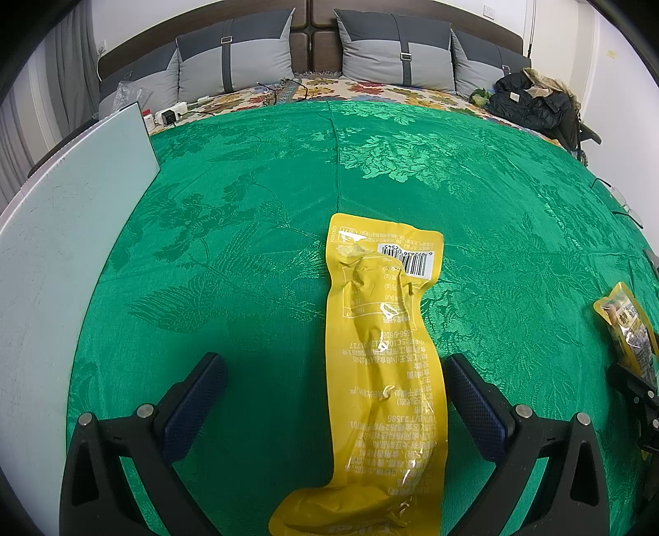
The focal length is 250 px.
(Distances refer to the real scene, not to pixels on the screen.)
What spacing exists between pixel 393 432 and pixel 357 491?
0.083 feet

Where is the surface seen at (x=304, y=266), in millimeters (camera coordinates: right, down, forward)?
(-16, -10, 145)

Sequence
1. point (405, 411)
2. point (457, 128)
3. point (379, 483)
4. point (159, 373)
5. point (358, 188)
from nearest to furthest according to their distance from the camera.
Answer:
point (379, 483), point (405, 411), point (159, 373), point (358, 188), point (457, 128)

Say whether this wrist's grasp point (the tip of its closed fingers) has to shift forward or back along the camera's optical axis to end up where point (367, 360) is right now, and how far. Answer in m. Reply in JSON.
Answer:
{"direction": "back", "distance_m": 0.035}

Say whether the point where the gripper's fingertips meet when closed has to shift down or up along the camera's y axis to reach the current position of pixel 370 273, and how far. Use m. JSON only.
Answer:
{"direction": "up", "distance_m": 0.039}

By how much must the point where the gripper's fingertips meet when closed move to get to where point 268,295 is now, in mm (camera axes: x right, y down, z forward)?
(-34, -28, 3)

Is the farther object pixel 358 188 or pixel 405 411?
pixel 358 188

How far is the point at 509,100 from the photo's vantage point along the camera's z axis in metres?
0.712

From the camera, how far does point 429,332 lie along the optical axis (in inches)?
4.71

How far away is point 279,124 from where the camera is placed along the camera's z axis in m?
0.289

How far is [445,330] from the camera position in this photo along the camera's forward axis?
0.120 meters

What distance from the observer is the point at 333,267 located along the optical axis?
12.1 cm

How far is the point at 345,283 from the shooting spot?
0.115m

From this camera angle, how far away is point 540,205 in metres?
0.195

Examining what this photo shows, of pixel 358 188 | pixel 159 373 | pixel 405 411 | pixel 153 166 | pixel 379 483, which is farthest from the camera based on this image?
pixel 153 166

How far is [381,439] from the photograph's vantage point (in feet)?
0.250

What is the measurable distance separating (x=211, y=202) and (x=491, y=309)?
21.8 centimetres

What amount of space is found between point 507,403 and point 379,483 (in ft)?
0.165

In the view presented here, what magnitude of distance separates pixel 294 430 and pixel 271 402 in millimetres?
16

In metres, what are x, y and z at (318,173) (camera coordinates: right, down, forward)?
(-0.012, -0.095, 0.205)

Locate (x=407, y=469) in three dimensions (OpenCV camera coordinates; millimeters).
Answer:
(24, 60, 63)

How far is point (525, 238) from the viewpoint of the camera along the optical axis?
0.530ft

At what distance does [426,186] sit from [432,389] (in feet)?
0.564

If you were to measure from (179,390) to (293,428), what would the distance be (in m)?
0.049

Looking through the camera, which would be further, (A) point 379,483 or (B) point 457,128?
(B) point 457,128

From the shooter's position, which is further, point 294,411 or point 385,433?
point 294,411

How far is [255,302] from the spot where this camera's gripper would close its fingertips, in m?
0.047
